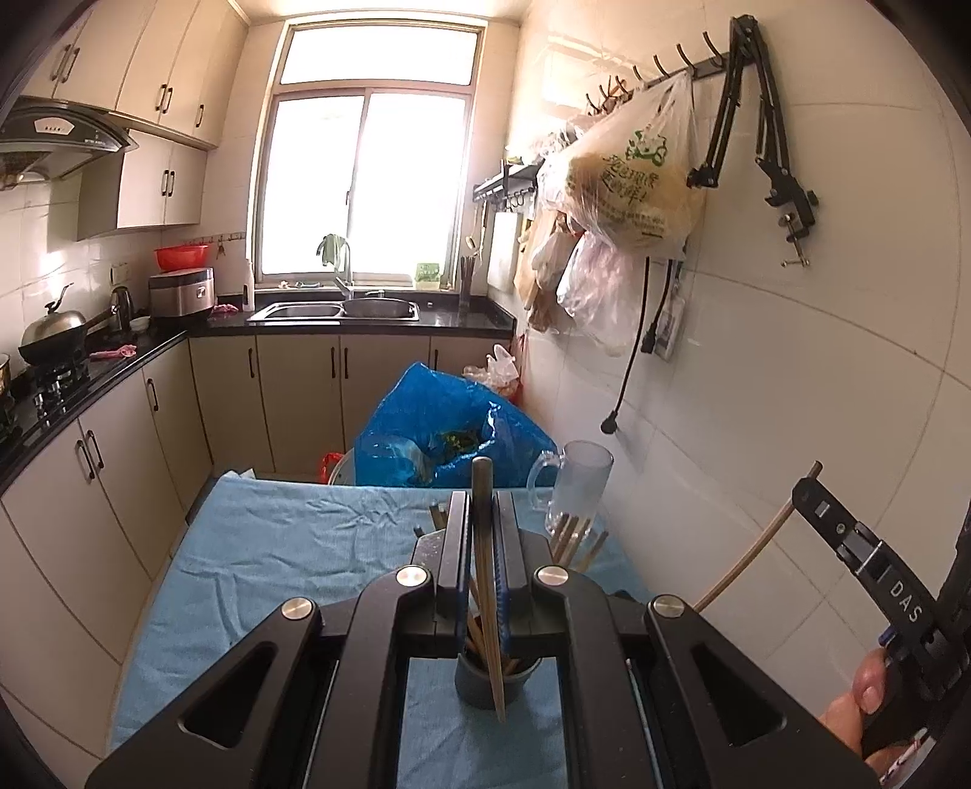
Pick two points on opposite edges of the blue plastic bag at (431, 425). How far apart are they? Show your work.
Real size ≈ 40.8 cm
Opposite edges: (367, 424), (539, 428)
Apparent size = √((539 - 367)² + (428 - 424)²) = 172 px
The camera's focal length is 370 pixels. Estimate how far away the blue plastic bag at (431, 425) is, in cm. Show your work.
Distance = focal length · real size / apparent size = 370 · 40.8 / 172 = 87.8 cm
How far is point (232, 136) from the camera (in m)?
1.275
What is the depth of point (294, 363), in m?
1.399
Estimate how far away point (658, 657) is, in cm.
5.4
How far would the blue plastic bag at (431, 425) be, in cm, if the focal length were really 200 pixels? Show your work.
Distance = focal length · real size / apparent size = 200 · 40.8 / 172 = 47.4 cm
